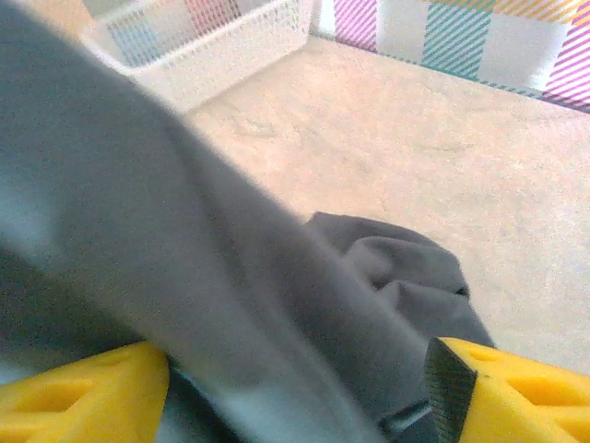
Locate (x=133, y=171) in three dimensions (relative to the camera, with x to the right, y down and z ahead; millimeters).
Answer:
(-32, -10, 73)

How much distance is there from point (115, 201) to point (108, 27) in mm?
682

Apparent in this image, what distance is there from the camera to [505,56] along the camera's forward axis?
464 mm

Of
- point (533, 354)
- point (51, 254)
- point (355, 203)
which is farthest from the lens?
point (355, 203)

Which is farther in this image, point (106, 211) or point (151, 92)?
point (151, 92)

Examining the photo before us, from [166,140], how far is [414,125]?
433mm

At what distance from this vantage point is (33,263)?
71 mm

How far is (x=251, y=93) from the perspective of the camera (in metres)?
0.567

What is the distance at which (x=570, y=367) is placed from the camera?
26.2cm

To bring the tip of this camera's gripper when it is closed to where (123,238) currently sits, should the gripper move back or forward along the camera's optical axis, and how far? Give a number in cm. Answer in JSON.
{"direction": "back", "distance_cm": 2.1}

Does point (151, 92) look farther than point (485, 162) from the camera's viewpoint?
Yes

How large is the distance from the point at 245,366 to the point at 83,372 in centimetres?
3.5

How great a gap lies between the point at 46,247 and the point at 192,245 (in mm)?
27

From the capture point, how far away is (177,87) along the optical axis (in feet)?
1.666

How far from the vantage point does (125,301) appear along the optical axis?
7.5cm

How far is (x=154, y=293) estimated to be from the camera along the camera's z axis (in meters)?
0.076

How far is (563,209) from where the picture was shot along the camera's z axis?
0.344 metres

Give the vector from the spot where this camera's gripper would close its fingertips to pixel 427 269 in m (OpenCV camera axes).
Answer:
(0.105, 0.001, 0.188)

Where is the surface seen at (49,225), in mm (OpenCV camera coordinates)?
(-45, 1, 67)

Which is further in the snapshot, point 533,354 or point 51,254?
point 533,354

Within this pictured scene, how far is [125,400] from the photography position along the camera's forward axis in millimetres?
73

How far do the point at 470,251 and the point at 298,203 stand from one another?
181 mm

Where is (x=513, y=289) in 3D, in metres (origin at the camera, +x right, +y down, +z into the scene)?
(0.189, 0.056, 0.305)

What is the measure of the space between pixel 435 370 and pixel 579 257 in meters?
0.311

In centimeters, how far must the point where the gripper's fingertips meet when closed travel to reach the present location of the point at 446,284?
21.9

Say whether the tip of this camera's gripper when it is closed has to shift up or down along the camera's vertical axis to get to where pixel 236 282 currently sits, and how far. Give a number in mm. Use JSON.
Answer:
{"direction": "up", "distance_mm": 20}

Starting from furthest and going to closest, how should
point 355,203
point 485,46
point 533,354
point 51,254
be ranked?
point 485,46
point 355,203
point 533,354
point 51,254
